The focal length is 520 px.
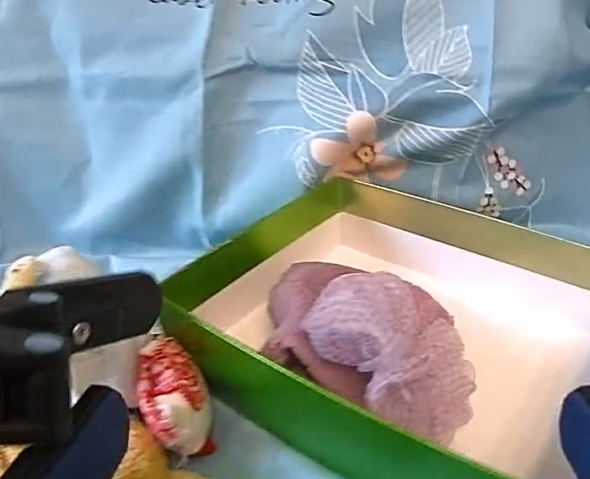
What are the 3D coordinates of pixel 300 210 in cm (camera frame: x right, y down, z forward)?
(0.4, -2.3, 41.6)

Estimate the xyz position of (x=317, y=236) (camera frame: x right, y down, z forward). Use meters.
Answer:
(0.019, -0.003, 0.439)

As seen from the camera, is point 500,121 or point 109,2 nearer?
point 500,121

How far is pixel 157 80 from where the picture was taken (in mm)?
427

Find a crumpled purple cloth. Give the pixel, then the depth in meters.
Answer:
(373, 341), 0.249 meters

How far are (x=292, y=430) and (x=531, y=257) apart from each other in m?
0.208

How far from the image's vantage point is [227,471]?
27.7 centimetres

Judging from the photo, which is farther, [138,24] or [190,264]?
[138,24]

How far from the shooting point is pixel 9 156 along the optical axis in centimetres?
47.3

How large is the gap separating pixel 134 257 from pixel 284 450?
0.249 metres

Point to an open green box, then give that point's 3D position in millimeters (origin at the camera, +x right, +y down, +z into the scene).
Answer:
[373, 451], at (36, 101, 229)

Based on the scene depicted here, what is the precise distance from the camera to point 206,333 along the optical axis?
0.286m

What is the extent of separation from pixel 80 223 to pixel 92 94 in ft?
0.420

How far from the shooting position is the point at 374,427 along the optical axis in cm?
21.8

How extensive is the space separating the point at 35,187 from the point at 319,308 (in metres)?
0.360

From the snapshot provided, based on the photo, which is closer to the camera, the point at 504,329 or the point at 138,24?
the point at 504,329

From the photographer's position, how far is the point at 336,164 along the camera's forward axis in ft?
1.386

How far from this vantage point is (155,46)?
1.393 ft

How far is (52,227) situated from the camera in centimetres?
50.0
